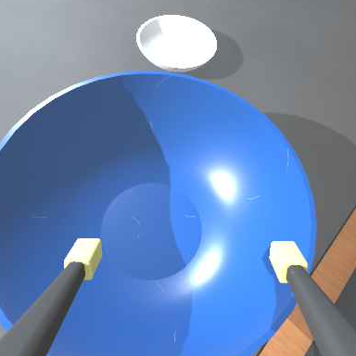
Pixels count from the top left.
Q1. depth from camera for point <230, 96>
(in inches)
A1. That's 8.2 inches.

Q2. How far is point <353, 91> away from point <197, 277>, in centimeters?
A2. Approximately 26.3 centimeters.

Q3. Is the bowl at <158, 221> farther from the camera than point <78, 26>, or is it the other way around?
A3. Point <78, 26> is the more distant one.

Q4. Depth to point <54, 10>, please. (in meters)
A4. 0.342 meters or so.

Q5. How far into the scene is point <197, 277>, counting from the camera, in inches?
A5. 8.3 inches.

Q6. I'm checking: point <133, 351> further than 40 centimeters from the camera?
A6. no

